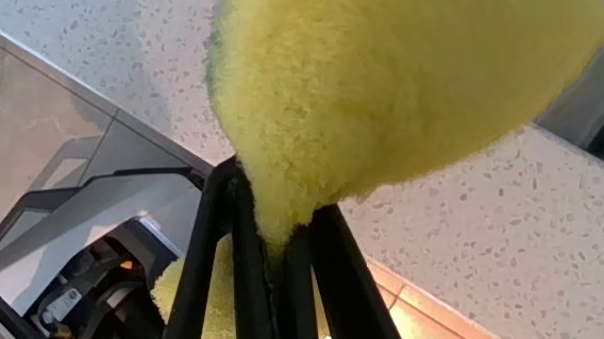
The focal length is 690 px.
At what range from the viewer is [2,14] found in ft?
1.272

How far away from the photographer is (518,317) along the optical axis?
35.5cm

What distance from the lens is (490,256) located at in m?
0.356

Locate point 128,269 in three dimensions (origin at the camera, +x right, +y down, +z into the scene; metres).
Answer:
(-0.240, 0.137, 0.918)

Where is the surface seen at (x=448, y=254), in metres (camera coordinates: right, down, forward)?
(0.072, 0.043, 0.359)

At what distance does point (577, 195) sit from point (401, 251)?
8.7 centimetres

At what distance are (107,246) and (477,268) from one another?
63.6cm

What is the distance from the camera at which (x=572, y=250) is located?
1.155 ft

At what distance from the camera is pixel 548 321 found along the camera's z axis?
1.158ft

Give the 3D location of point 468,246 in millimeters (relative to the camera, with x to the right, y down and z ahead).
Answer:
(81, 39, 357)

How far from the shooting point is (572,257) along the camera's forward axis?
1.155 feet

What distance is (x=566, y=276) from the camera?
35.2 cm

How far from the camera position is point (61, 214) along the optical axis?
919mm

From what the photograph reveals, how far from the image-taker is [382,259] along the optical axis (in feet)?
1.189
